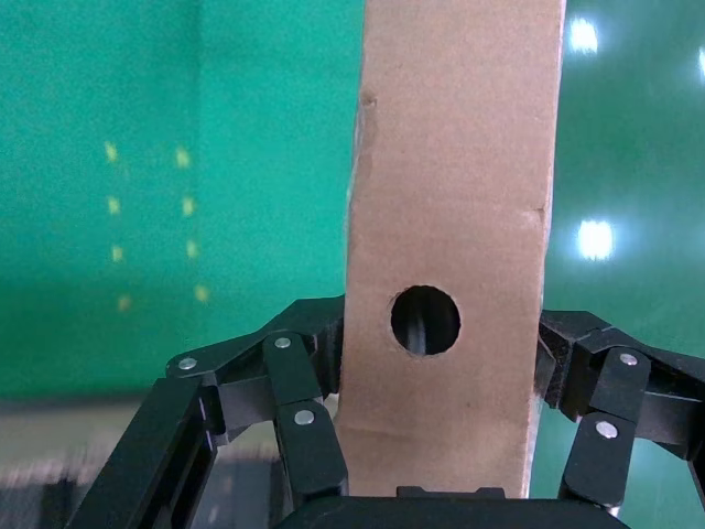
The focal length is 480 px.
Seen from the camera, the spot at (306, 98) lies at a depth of sixty centimetres.
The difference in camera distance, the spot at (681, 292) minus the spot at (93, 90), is sixteen centimetres.
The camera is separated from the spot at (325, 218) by fifty-nine centimetres.
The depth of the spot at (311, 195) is fifty-nine centimetres.
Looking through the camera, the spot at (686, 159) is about seventy-three centimetres away.
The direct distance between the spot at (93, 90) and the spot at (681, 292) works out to eighty-four centimetres.
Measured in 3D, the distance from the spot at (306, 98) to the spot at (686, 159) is sixty-one centimetres.
